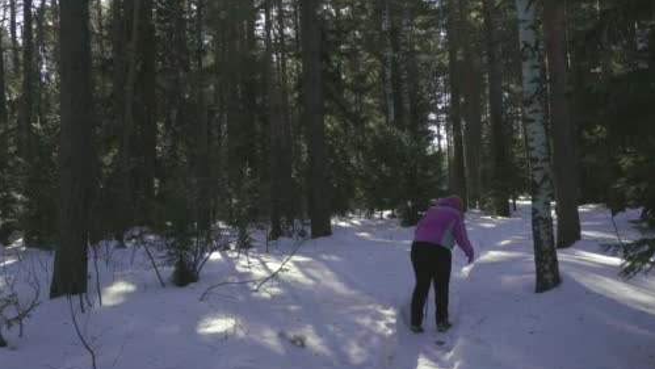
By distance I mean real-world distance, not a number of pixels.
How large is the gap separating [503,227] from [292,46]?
38.3 ft

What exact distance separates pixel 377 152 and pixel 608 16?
12.1m

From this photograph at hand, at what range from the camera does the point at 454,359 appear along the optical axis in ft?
15.9

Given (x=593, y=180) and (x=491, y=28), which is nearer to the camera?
(x=491, y=28)

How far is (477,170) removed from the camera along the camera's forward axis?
2430cm

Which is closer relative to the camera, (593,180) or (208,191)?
(208,191)

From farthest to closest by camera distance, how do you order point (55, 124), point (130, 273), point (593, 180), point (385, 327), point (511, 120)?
1. point (511, 120)
2. point (593, 180)
3. point (55, 124)
4. point (130, 273)
5. point (385, 327)

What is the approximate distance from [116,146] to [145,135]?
70.6 inches

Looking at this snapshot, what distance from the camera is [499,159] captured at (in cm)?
1855

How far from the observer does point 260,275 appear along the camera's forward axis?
24.9 feet

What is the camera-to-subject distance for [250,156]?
21.7 metres

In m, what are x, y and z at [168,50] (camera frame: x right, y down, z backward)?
(-5.38, -4.54, -17.04)

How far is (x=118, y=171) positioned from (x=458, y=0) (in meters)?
14.3

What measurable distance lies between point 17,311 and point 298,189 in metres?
10.7

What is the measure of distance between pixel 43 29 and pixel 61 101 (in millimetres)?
8650

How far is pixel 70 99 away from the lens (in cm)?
652

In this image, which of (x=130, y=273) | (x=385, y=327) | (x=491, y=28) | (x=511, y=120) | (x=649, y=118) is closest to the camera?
(x=649, y=118)

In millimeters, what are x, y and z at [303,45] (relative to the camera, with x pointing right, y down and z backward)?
(-598, -3540, -12752)

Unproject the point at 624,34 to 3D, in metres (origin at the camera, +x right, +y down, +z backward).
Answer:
(2.31, -1.16, -3.86)

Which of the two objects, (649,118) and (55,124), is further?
(55,124)

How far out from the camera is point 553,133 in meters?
9.59

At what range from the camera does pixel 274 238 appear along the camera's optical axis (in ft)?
42.4

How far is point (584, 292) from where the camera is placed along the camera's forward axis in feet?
18.4
